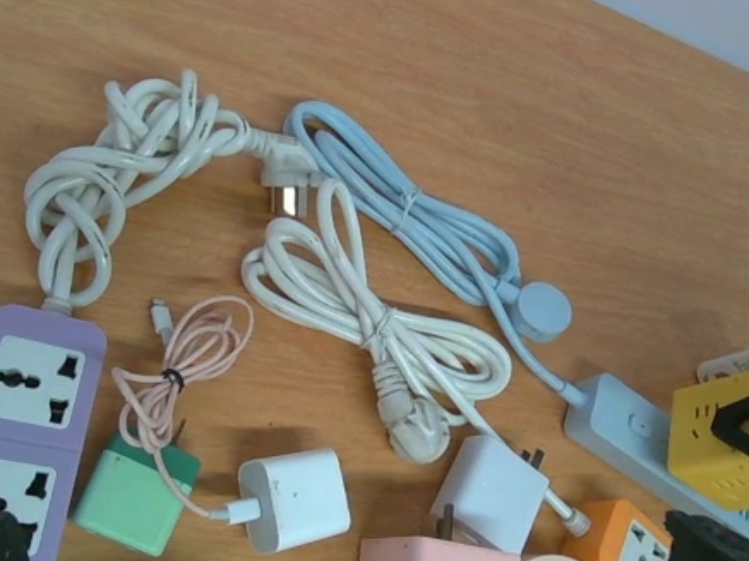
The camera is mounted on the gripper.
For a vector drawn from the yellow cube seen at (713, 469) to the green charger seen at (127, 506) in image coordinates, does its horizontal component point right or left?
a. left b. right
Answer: a. left
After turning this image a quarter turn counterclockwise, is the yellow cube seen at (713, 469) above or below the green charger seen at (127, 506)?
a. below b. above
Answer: b. above
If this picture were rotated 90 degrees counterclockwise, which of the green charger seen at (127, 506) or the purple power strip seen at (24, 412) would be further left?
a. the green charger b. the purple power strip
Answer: b. the purple power strip
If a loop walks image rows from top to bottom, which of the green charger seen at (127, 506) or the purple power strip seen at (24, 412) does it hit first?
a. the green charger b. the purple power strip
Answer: b. the purple power strip
